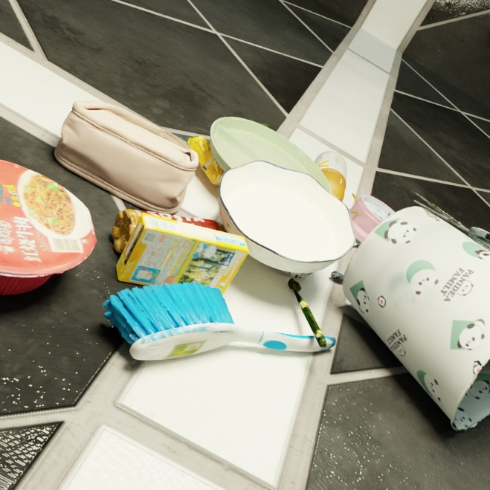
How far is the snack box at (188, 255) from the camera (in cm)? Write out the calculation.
Edges: (112, 235), (247, 256)
Actual span across the line of sight ≈ 16.8 cm
Apparent span = √((247 - 112)² + (256 - 235)²) = 137 px
Focal length ≈ 680 px
Distance = focal length · actual span / apparent span = 680 · 16.8 / 137 = 83.4 cm
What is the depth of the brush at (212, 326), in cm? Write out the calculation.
Edges: (130, 350), (335, 339)
Actual span across the line of sight ≈ 24.8 cm
Apparent span = √((335 - 130)² + (350 - 339)²) = 205 px
Distance = focal length · actual span / apparent span = 680 · 24.8 / 205 = 82.3 cm
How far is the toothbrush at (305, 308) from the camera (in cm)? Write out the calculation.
Edges: (290, 278), (326, 347)
Actual span across the line of sight ≈ 10.6 cm
Apparent span = √((326 - 290)² + (347 - 278)²) = 78 px
Distance = focal length · actual span / apparent span = 680 · 10.6 / 78 = 92.4 cm
